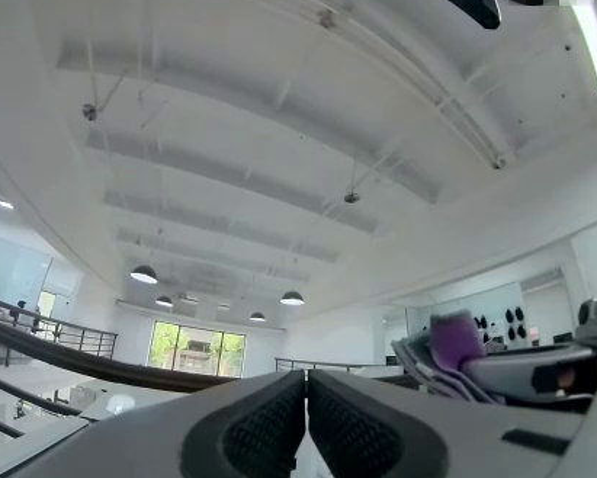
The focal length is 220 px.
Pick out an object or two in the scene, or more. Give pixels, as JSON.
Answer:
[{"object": "cloth", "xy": [458, 340]}]

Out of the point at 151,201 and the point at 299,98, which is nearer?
the point at 299,98

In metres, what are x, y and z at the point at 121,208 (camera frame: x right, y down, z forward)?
(-3.753, -0.710, 3.936)

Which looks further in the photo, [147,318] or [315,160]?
[147,318]

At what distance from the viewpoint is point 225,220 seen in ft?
15.11

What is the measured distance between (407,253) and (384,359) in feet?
7.61

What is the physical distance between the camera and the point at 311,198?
156.59 inches

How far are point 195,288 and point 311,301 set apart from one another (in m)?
3.51

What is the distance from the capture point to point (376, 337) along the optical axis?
4257 mm

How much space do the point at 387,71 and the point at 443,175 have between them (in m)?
2.01

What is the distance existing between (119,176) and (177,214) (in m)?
1.40

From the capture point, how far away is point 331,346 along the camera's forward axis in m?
4.96

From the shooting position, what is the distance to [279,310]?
666.8cm

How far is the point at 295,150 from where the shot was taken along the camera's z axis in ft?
10.01

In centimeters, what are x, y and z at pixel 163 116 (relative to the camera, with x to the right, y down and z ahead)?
(-184.6, -170.9, 257.1)

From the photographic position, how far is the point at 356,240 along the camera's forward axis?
16.135ft

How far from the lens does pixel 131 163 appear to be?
10.543 ft

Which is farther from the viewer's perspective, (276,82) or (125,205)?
(125,205)
